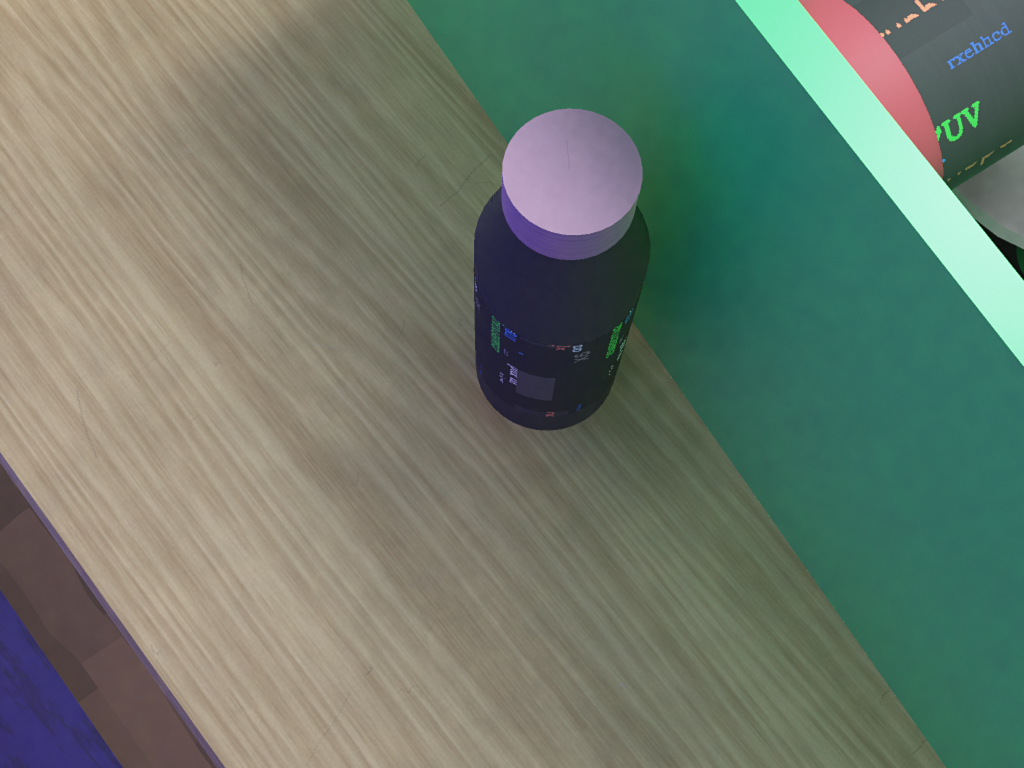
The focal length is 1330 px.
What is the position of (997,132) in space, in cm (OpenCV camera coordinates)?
(10.9, -5.6, 29.7)

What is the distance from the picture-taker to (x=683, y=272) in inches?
13.58

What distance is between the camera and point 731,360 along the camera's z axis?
1.142 feet

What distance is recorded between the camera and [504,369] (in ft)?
1.166

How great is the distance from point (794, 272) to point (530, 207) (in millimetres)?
59

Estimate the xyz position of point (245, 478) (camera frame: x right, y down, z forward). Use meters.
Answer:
(-0.078, 0.028, 0.389)

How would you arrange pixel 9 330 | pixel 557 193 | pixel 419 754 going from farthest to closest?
1. pixel 9 330
2. pixel 419 754
3. pixel 557 193

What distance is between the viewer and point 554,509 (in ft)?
1.274

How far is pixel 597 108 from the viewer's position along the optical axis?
13.29 inches

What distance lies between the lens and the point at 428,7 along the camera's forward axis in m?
0.423

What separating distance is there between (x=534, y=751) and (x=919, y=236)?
7.75 inches

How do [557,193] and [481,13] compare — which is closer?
[557,193]

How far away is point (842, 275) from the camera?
26.6 cm

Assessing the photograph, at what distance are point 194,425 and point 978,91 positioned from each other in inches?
9.25

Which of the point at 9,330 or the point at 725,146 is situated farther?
the point at 9,330

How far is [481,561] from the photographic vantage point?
1.256 feet

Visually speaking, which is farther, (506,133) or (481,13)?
(506,133)

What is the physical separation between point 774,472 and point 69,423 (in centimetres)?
20.6

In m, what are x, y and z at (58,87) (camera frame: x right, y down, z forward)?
(-0.146, -0.096, 0.428)

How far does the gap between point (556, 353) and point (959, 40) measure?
0.117 metres

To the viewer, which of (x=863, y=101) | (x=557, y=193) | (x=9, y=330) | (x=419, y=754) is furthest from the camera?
(x=9, y=330)

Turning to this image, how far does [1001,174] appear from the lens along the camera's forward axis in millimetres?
386

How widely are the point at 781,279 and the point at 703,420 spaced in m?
0.109
